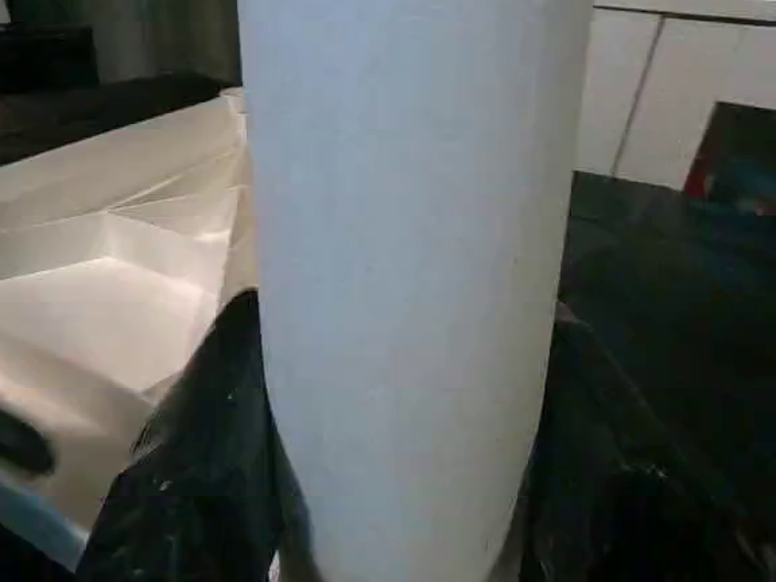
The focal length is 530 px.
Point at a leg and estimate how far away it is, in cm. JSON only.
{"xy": [411, 204], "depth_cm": 5.6}
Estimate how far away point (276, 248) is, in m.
0.066
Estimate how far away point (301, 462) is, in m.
0.073
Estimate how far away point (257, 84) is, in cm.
6.1
